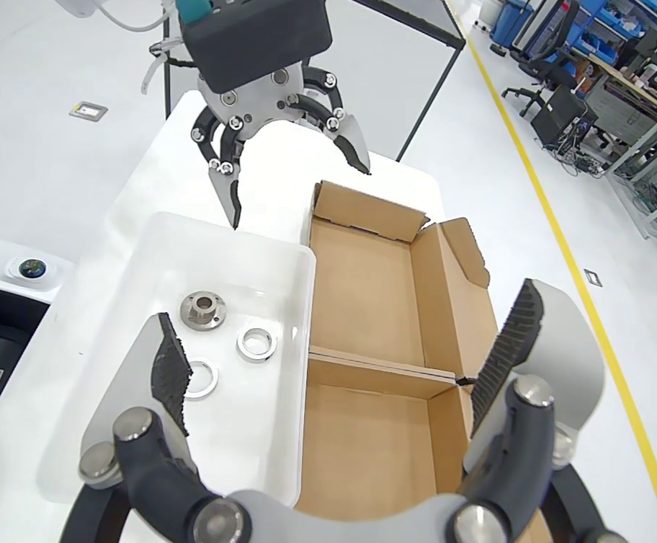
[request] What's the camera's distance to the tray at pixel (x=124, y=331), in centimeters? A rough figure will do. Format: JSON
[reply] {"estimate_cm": 41}
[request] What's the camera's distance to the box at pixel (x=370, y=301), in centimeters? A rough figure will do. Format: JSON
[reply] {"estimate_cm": 56}
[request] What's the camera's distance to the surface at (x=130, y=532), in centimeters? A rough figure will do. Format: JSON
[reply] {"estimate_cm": 31}
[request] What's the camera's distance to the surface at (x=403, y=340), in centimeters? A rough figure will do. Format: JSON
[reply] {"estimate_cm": 53}
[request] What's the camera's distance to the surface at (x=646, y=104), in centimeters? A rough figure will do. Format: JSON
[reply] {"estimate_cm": 325}
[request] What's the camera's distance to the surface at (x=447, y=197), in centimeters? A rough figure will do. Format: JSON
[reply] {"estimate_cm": 218}
